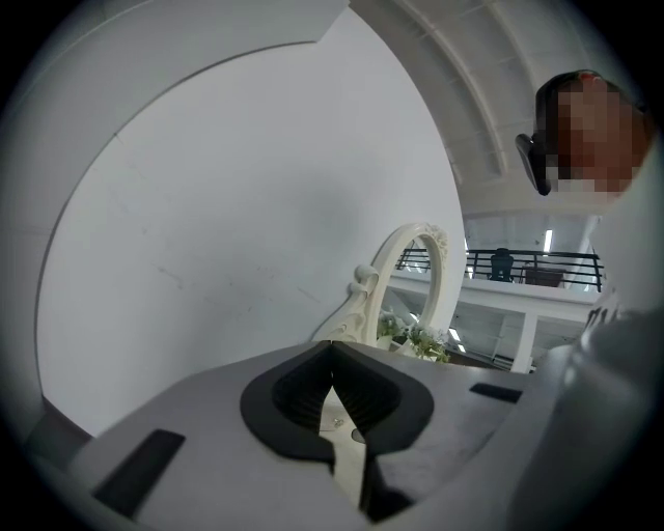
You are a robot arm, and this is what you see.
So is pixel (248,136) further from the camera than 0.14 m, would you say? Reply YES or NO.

YES

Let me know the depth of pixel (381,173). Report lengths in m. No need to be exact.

Its depth is about 0.51 m.

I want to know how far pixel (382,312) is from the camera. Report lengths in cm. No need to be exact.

The camera is 64 cm from pixel (382,312).

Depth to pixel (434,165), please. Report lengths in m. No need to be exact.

About 0.76 m from the camera.

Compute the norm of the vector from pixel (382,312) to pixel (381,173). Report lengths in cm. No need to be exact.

Straight line: 55 cm.

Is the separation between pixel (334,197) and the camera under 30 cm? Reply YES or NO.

NO

